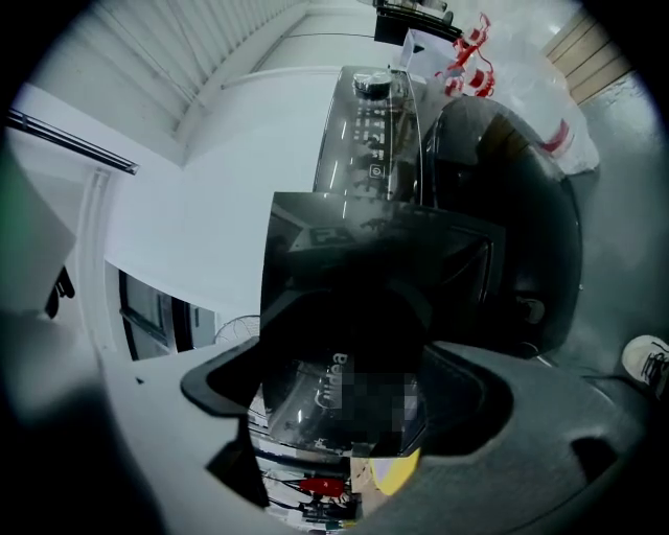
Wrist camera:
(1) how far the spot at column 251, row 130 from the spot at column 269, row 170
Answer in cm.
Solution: 52.0 centimetres.
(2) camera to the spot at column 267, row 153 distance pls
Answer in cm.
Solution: 101.8 centimetres.
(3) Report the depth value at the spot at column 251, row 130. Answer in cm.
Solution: 101.7 centimetres.
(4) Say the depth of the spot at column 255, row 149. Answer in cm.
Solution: 101.8 centimetres.
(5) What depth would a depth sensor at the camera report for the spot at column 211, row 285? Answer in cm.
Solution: 103.3 centimetres.
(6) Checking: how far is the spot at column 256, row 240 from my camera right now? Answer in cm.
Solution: 102.9 centimetres.
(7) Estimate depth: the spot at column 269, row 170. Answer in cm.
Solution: 102.0 centimetres.
